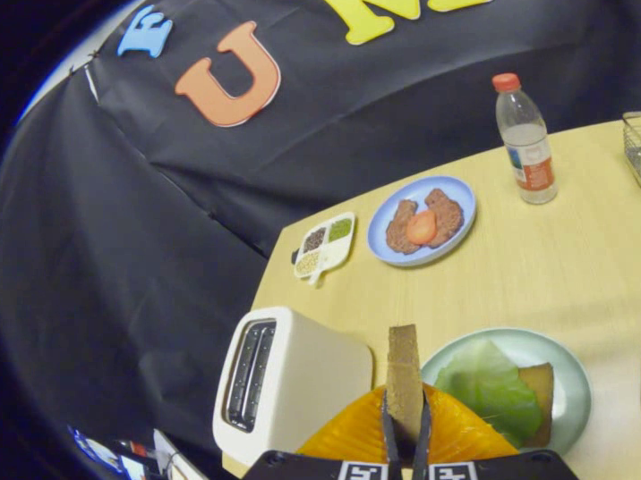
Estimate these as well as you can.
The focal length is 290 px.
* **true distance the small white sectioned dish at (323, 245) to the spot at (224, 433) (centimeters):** 47.4
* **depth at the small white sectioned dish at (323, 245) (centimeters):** 63.3
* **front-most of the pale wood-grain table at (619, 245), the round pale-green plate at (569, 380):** round pale-green plate
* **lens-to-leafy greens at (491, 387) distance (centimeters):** 21.2
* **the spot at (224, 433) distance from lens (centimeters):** 23.9
